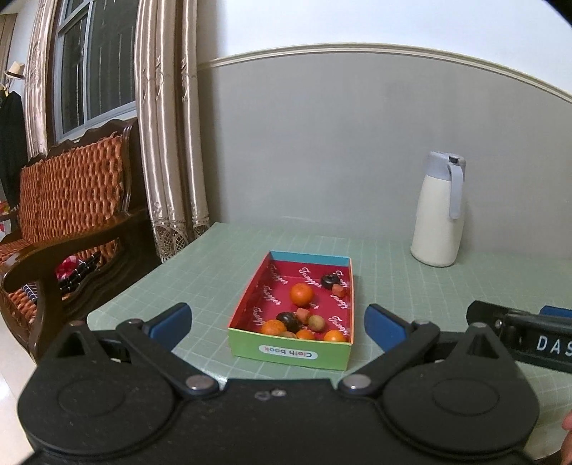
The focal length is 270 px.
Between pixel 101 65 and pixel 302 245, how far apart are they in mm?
1487

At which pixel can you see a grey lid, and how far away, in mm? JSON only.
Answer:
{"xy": [438, 166], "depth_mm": 501}

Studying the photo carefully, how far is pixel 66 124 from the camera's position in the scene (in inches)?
49.50

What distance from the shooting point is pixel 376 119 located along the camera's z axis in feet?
2.056

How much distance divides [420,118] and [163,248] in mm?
880

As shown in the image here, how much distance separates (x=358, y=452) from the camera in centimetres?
3.7

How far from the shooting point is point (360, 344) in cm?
37.6

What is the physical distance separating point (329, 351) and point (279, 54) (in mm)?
756

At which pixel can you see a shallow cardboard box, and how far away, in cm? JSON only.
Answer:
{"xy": [290, 355], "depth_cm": 32.9}

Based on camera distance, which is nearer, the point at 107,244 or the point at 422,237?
the point at 422,237

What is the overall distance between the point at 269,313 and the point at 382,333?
35.0cm

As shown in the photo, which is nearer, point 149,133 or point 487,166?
point 487,166

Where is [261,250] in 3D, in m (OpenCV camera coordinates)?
(-0.048, 0.025, 0.676)

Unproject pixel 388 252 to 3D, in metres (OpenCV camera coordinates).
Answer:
(0.280, 0.030, 0.653)

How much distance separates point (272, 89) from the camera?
2.251ft

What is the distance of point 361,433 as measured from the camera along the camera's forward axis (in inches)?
1.67

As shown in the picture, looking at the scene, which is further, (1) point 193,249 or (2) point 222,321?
(1) point 193,249

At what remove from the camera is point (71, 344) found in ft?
0.224

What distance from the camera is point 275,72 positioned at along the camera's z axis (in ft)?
2.177

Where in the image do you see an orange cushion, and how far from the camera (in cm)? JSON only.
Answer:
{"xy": [68, 200], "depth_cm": 94.3}
